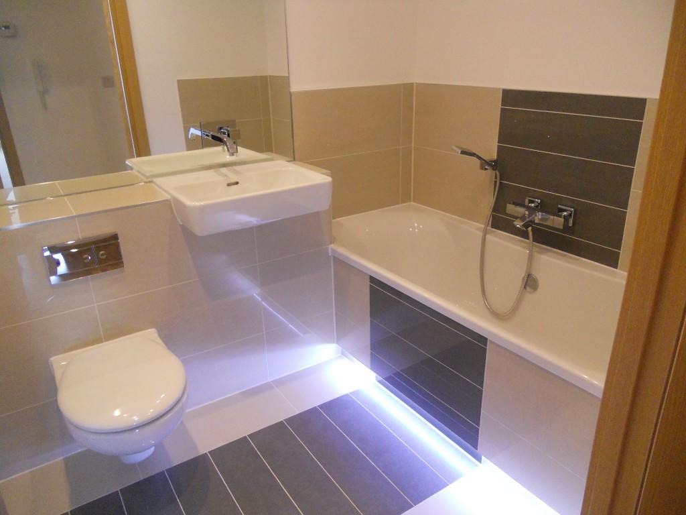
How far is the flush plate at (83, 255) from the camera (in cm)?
173.7
